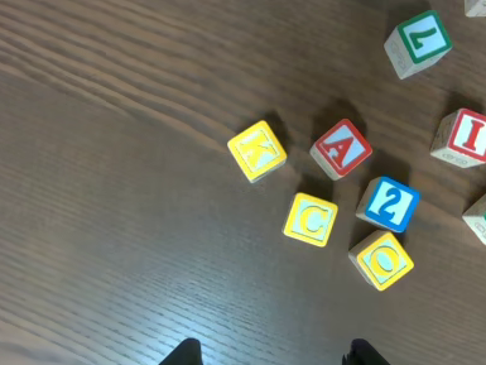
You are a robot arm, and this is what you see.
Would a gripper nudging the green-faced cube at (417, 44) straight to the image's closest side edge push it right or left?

right

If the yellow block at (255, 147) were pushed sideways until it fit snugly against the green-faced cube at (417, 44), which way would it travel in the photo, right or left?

right

